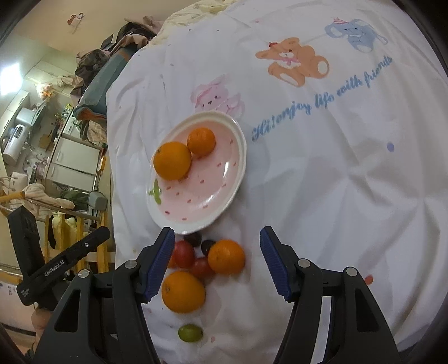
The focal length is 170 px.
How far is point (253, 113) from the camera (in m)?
0.225
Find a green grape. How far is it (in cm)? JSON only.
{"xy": [190, 332], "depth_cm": 16.8}
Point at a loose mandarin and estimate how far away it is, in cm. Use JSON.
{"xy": [226, 256], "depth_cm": 17.3}
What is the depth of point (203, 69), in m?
0.327
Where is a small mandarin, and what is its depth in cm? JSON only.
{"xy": [201, 141], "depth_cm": 24.9}
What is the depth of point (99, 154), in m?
2.222
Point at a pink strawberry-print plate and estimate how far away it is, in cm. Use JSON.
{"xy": [226, 202], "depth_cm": 19.9}
